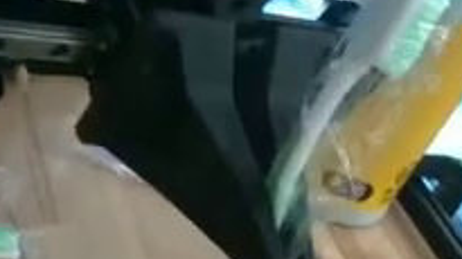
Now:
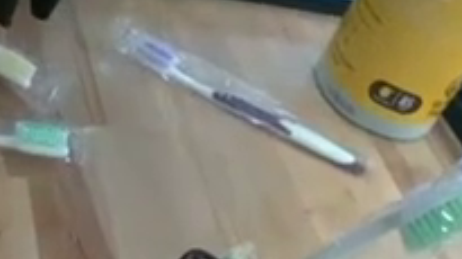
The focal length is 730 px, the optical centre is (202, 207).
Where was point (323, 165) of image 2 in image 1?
hidden
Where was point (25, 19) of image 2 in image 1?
out of view
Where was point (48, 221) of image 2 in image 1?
out of view
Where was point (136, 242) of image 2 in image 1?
out of view
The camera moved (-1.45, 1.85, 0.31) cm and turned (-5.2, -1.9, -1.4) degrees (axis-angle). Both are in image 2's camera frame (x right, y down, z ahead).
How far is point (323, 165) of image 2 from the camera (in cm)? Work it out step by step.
Same point in image 1: hidden, so can't triangulate
Depth ≈ 50.7 cm
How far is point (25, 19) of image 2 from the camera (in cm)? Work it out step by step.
Same point in image 1: out of view, so can't triangulate
Depth ≈ 49.7 cm
